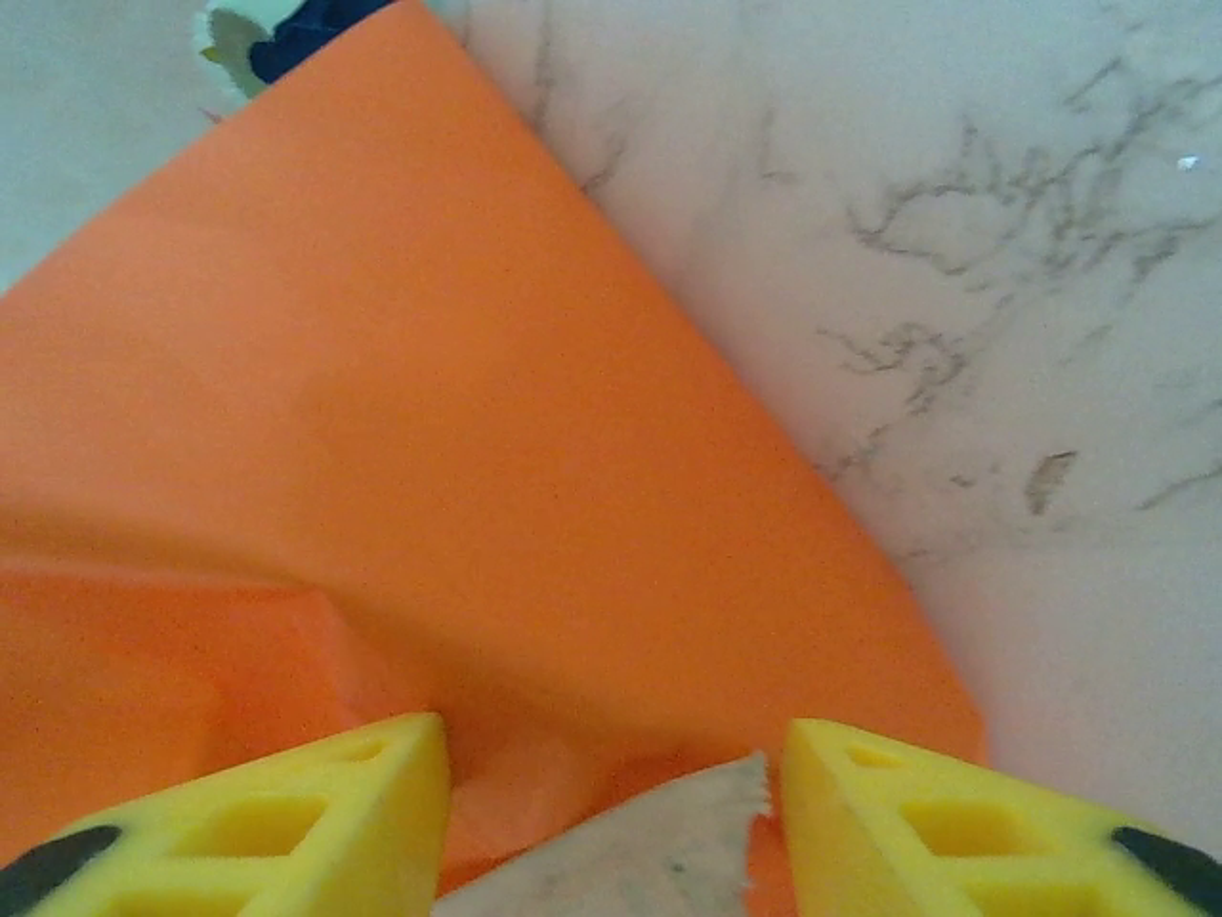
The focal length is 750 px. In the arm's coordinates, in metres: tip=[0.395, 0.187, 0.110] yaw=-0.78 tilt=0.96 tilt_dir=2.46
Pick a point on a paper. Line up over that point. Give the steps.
Paper: at (638, 841)
Spot straight below the gripper: (677, 720)
Offset right in the picture ≈ 0.001 m
Offset up in the picture ≈ -0.018 m
Picture right, in the arm's axes = (cos(yaw), sin(yaw)) = (cos(-0.78), sin(-0.78)) = (0.711, -0.703)
Picture up, in the arm's axes = (-sin(yaw), cos(yaw)) = (0.703, 0.711)
Move = offset right × picture right + offset up × picture up = 0.001 × (0.711, -0.703) + (-0.018) × (0.703, 0.711) = (-0.012, -0.014) m
Target = tip + move = (0.395, 0.187) + (-0.012, -0.014) = (0.383, 0.173) m
Distance to move = √((-0.012)² + (-0.014)²) = 0.018 m
Already lined up (within 0.02 m)? 0.018 < 0.02, so yes
